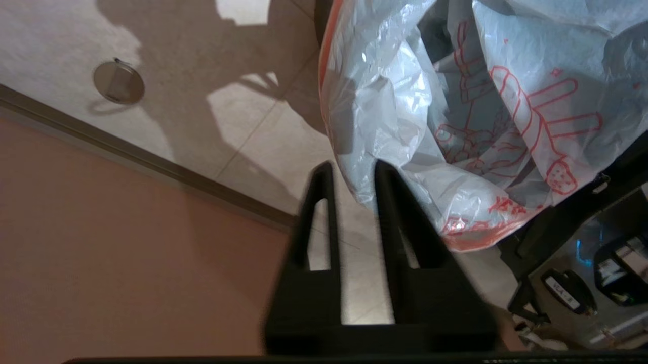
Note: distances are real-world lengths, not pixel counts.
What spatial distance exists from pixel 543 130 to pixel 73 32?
0.525m

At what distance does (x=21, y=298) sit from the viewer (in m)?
0.289

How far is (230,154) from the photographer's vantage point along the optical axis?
0.537 metres

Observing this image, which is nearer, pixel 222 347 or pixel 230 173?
pixel 222 347

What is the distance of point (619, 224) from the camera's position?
0.392 metres

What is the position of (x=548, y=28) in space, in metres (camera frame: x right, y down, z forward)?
(0.192, -0.136, 0.278)

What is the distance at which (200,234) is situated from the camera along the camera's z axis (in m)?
0.475

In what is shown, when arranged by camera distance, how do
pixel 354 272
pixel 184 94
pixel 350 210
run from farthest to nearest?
pixel 354 272 > pixel 350 210 > pixel 184 94

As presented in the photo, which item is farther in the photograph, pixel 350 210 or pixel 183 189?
pixel 350 210

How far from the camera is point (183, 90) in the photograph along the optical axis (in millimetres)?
458

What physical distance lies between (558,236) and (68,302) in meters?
0.553

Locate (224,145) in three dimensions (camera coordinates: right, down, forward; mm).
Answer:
(-160, -68, 524)

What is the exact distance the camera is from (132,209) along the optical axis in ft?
1.406

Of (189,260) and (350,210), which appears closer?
(189,260)

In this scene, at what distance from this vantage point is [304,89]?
0.483 meters

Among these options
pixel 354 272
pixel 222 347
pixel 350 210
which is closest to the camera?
pixel 222 347

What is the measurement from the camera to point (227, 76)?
0.452m

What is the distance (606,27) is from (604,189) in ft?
0.668

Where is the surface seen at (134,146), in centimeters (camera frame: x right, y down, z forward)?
(-29.0, -6.3, 50.1)

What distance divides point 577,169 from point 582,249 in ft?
0.648

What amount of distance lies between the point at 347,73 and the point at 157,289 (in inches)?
12.97

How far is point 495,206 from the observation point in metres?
0.300

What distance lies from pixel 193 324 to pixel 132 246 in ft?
0.392
